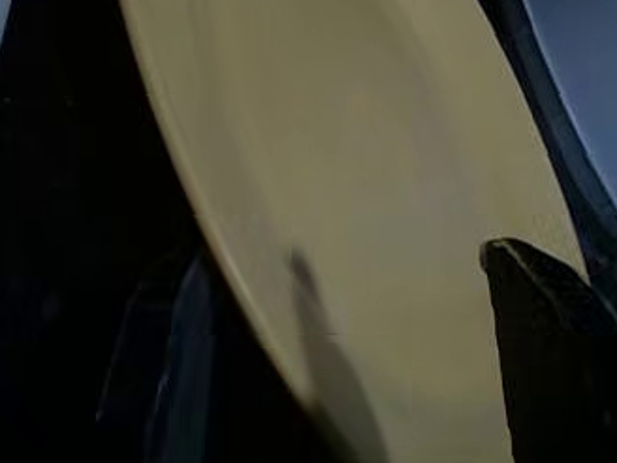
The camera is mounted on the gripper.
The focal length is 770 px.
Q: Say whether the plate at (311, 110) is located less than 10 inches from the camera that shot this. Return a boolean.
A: True
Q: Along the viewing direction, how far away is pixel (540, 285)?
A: 3.7 inches.
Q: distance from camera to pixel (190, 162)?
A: 3.9 inches.
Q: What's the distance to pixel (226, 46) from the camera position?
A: 6.0 inches.
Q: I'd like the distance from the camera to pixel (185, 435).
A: 3.1 inches.
